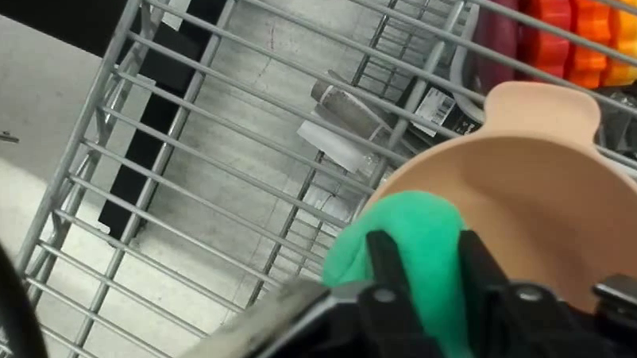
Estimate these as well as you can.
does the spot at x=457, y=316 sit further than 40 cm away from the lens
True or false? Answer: False
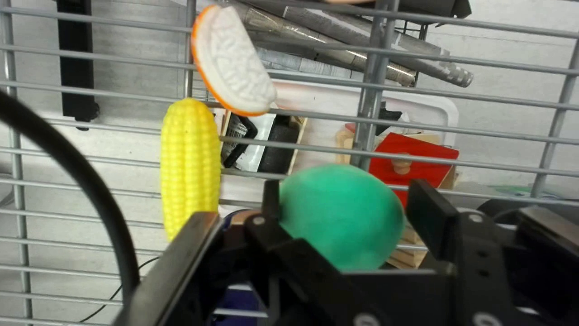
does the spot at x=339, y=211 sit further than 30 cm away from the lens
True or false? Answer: False
